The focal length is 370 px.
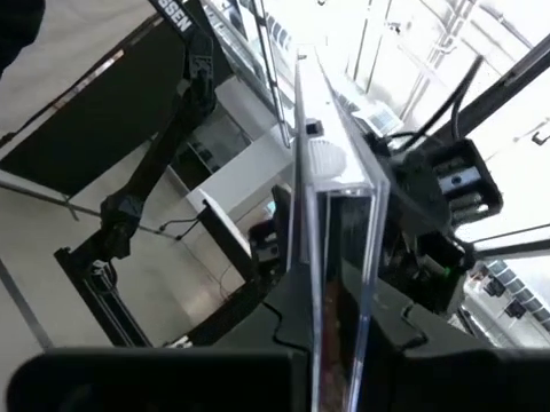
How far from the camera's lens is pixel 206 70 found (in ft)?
2.088

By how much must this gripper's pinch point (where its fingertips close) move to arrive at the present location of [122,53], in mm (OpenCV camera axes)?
(-1062, -1067, 2495)

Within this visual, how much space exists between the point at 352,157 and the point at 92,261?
0.695m

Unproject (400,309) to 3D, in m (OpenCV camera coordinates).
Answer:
(0.025, 0.020, 0.073)

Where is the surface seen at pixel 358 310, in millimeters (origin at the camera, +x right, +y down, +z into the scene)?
(17, 21, 75)

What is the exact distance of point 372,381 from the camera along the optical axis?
0.071 metres

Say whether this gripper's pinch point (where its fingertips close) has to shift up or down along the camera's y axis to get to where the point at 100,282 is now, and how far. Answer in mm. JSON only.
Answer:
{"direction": "down", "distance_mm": 116}

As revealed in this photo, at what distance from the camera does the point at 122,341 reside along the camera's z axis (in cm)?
63.4

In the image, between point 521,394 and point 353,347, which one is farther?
point 353,347

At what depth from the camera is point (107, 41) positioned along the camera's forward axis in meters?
2.519

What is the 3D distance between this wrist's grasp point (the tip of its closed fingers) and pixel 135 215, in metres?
0.638

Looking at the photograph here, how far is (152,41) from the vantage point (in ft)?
8.766

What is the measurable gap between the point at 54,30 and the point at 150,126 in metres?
1.117

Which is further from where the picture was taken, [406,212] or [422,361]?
[406,212]

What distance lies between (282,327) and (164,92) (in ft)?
10.569

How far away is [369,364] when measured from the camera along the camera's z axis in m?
0.073

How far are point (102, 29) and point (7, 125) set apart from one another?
0.852m

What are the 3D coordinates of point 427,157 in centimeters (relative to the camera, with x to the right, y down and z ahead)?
(10.4, -3.3, 25.1)

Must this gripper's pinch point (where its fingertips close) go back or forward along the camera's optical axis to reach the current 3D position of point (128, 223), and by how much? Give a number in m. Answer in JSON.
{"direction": "forward", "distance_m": 0.571}

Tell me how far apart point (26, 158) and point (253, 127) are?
287.2 cm

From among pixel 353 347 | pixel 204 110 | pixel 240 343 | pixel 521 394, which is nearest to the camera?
pixel 521 394

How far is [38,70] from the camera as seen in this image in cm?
227.5

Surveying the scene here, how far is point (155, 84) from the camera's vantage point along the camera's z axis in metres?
2.926

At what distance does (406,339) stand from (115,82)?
9.974 ft

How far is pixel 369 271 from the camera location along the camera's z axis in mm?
72

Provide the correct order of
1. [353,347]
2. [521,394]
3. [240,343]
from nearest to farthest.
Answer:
[521,394] → [240,343] → [353,347]

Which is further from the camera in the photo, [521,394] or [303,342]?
[303,342]
